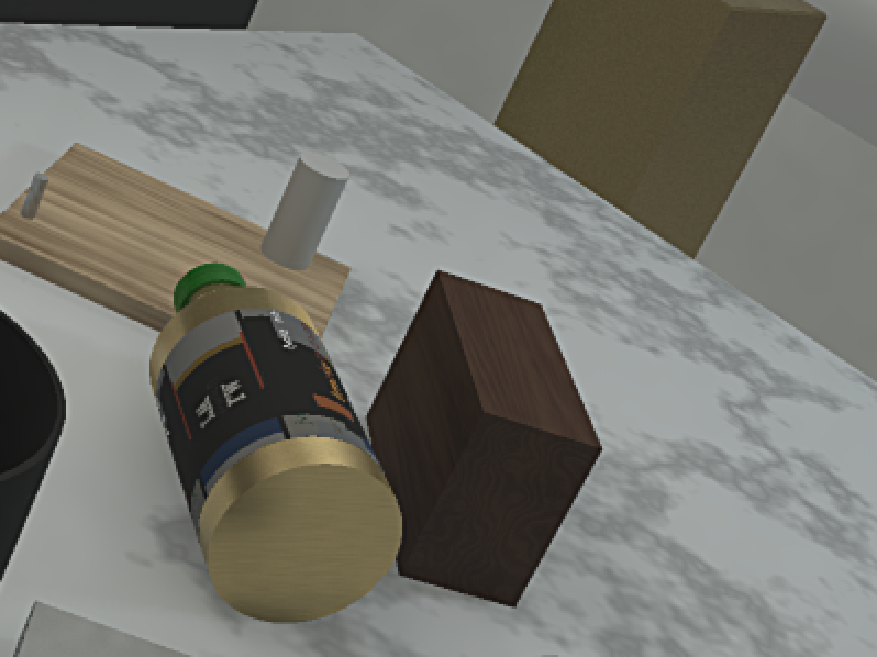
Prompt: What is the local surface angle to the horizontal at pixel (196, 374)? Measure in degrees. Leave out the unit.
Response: 65

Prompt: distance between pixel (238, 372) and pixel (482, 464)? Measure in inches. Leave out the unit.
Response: 4

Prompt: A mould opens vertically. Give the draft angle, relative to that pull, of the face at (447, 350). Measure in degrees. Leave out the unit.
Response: 0

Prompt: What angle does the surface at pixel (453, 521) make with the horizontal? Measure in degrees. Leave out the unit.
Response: 90

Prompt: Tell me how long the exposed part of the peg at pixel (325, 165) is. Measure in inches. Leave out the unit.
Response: 2

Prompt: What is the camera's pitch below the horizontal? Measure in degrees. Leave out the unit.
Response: 23

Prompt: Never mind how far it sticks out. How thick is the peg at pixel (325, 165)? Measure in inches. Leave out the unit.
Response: 1

